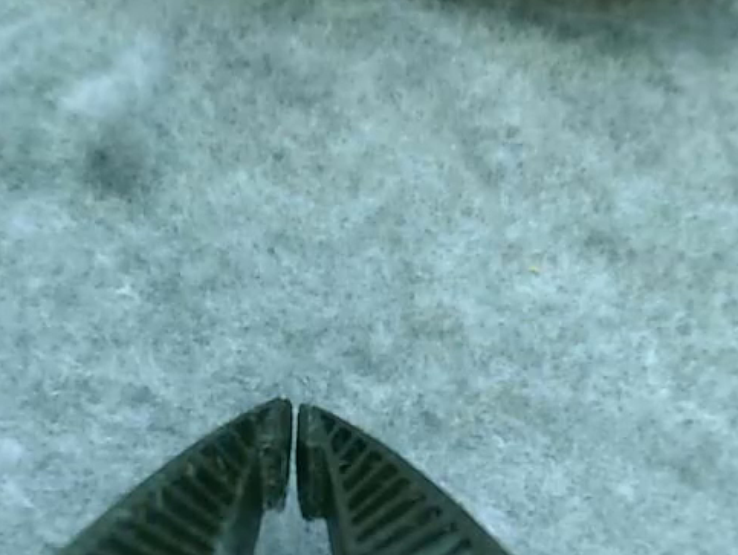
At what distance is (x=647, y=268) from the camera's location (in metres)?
0.14

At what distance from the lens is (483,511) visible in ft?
0.44

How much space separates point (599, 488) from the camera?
137 millimetres

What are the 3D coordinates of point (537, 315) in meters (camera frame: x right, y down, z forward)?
(0.034, 0.008, 0.142)

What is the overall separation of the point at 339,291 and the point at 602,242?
55mm

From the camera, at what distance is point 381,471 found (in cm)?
10.5

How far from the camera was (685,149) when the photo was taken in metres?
0.15

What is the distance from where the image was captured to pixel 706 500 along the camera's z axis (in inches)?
5.47

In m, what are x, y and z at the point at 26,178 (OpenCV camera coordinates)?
(-0.069, -0.020, 0.137)

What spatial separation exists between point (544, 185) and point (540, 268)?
17 mm

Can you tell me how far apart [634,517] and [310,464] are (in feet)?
0.23

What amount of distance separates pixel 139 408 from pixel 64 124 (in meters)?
0.06

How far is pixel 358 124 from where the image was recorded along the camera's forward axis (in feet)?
0.47

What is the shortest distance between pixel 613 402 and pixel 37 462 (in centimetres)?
11.3

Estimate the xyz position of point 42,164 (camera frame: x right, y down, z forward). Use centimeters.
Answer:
(-6.6, -2.3, 13.8)

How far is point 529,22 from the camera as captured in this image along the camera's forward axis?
0.15 meters

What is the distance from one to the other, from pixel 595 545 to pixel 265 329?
0.253ft

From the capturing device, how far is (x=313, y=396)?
0.444ft
